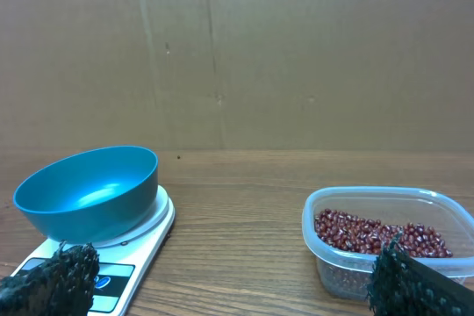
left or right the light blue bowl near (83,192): Left.
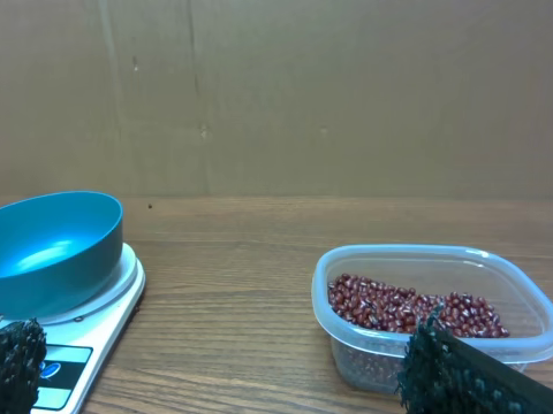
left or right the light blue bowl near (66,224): Left.
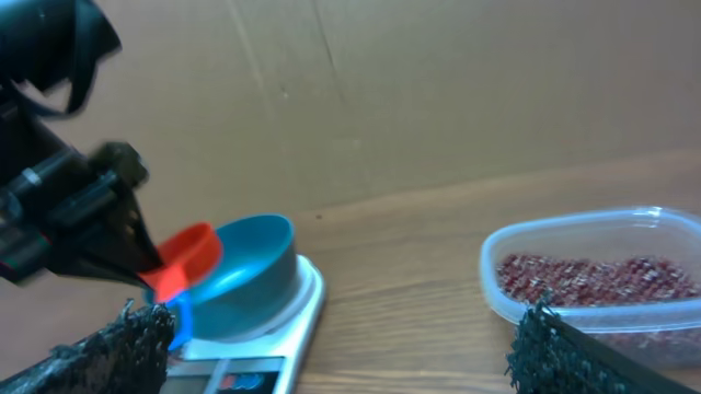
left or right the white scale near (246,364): Left.
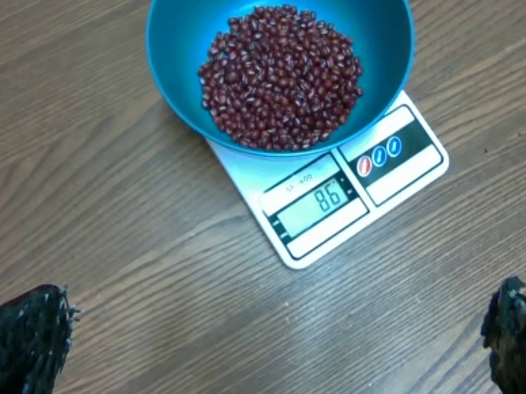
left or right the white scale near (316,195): Right.
